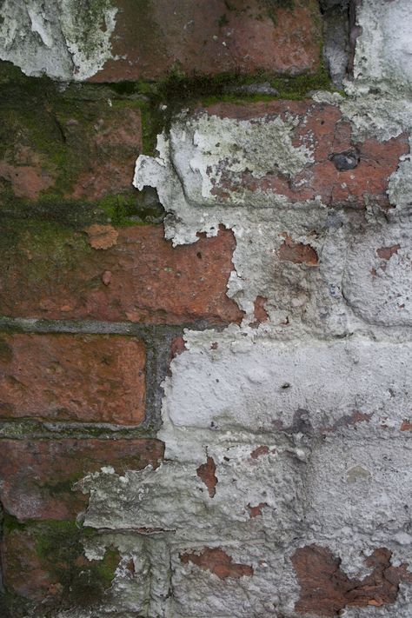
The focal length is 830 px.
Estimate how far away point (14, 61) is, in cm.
58.2
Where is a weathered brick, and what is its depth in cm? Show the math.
Position in the image: (325, 149)
Endpoints: (200, 152), (396, 166)
Size in the image = sqrt((396 - 200)**2 + (166 - 152)**2) = 196 px
Actual size ~ 14.0 cm
Depth = focal length * actual size / size in the image = 830 * 14.0 / 196 = 59.3 cm
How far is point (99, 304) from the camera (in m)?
0.612
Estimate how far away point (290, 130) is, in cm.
58.8
